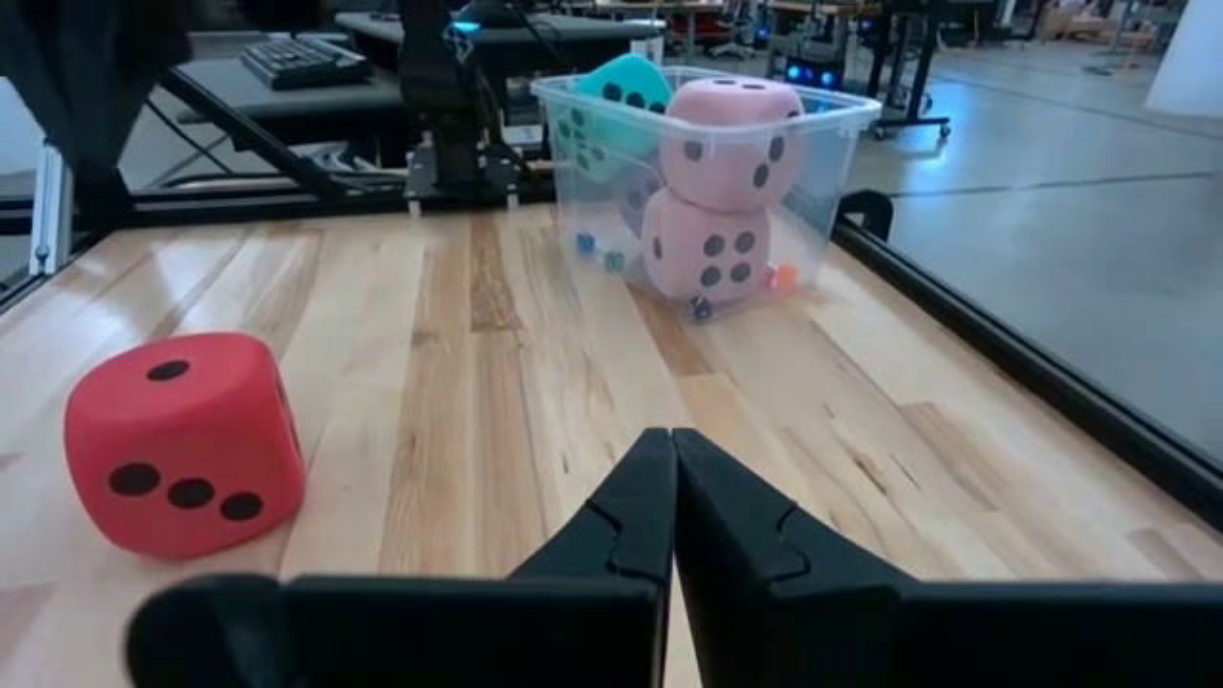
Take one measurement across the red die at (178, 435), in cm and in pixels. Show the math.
Actual size ≈ 10.5 cm
Endpoints: (152, 342), (212, 553)
Size in pixels = √((212 - 152)² + (553 - 342)²) = 219 px
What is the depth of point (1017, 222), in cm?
305.1
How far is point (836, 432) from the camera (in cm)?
36.8
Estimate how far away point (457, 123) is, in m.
0.671
